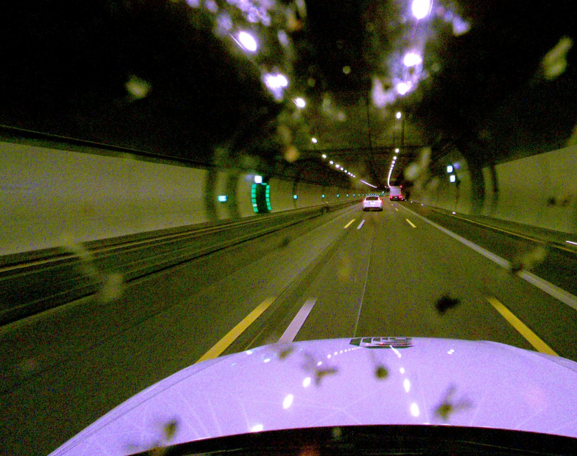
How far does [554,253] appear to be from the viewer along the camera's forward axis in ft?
26.9

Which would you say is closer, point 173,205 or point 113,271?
point 113,271

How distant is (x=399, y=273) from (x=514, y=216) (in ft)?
42.2

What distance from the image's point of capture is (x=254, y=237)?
1452cm

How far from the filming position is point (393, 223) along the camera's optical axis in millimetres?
19051

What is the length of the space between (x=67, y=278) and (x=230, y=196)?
20350mm

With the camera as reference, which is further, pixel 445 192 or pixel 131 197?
pixel 445 192

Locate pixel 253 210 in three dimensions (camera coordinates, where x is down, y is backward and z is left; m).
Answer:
(-1.32, -29.76, 2.26)

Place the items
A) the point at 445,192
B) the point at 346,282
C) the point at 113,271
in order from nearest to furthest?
the point at 346,282
the point at 113,271
the point at 445,192

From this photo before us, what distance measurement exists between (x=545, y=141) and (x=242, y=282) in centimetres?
1251

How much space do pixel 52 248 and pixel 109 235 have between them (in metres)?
2.52

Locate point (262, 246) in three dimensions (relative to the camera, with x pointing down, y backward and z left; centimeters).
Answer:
(52, -1222, 66)

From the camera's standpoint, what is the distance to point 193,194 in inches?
875

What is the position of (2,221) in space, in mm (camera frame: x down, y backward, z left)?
(-261, -12189, 7297)

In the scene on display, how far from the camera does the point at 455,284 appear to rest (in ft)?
19.7

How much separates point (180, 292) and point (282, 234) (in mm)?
9073

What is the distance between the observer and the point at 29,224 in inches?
510

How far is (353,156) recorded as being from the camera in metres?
36.9

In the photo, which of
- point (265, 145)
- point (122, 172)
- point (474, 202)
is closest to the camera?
point (122, 172)

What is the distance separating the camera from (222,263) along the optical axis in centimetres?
946

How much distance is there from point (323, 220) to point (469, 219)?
339 inches

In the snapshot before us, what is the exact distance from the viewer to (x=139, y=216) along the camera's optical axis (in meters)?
17.7

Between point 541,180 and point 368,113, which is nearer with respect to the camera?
point 541,180
